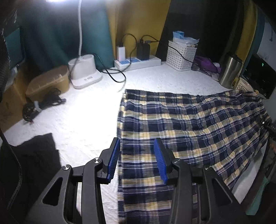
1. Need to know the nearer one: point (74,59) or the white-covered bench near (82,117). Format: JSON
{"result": "white-covered bench near (82,117)"}
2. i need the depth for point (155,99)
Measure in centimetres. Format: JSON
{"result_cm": 25.4}
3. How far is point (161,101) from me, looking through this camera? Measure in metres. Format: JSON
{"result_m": 0.248}
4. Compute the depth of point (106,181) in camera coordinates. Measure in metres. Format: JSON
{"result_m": 0.063}
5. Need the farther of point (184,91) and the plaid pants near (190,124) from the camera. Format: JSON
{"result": "point (184,91)"}
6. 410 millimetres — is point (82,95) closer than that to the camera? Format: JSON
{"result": true}
